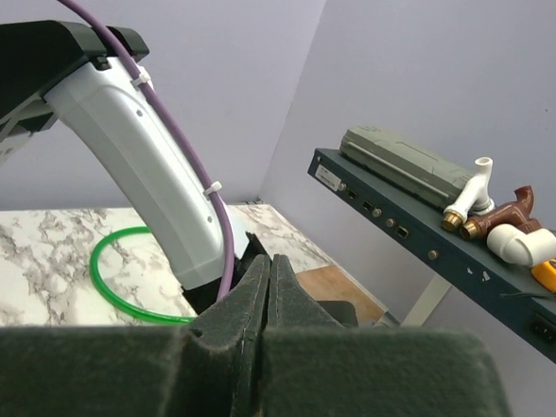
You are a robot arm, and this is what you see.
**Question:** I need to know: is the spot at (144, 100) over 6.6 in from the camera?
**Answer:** Yep

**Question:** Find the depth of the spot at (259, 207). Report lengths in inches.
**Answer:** ~41.8 in

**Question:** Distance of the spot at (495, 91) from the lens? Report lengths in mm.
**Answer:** ~657 mm

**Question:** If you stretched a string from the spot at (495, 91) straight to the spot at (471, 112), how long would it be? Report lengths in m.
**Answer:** ~0.053 m

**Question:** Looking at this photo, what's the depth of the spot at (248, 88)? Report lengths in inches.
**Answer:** ~36.0 in

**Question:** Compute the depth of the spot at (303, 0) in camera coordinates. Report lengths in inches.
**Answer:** ~34.5 in

